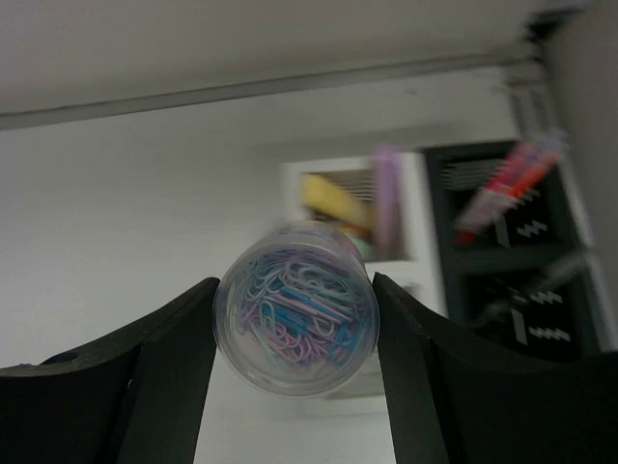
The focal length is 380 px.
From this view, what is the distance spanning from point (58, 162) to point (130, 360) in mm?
476

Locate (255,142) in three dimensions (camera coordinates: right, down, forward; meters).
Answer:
(-0.065, -0.107, 0.446)

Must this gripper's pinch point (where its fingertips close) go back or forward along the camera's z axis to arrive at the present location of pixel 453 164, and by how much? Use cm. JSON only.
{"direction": "forward", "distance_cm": 14.7}

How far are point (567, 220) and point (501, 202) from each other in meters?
0.050

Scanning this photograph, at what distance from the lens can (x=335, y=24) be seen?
0.394 m

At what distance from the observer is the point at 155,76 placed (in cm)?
45.3

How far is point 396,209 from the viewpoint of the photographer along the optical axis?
305mm

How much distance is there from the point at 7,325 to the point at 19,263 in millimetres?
69

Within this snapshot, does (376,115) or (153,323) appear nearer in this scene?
(153,323)

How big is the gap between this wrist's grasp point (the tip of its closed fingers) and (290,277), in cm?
1.1

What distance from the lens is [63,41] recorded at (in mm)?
387

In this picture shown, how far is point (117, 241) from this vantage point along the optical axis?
1.410 feet

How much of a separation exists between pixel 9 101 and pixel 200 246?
1.050 ft

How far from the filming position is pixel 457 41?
433 mm

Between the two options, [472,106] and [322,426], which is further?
[472,106]

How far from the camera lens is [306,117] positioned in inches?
17.70

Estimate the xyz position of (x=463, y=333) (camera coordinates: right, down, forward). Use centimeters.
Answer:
(3.6, 2.3, 8.9)

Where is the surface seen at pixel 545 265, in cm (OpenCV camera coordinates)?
(17.0, 2.2, 27.4)

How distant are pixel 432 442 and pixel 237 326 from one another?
0.269 ft

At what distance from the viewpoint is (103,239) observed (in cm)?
43.1

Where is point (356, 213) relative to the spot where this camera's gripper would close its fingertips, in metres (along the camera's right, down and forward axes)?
(0.042, -0.036, 0.154)

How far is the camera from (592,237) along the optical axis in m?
0.428

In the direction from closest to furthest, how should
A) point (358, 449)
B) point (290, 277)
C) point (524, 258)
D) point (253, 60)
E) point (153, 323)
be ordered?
point (153, 323) → point (290, 277) → point (524, 258) → point (358, 449) → point (253, 60)

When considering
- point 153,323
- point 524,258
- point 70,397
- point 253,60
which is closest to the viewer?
point 70,397

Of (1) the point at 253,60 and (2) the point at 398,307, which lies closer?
(2) the point at 398,307

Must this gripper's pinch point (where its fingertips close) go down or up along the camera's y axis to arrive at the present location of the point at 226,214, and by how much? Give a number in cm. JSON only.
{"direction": "up", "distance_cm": 4.2}
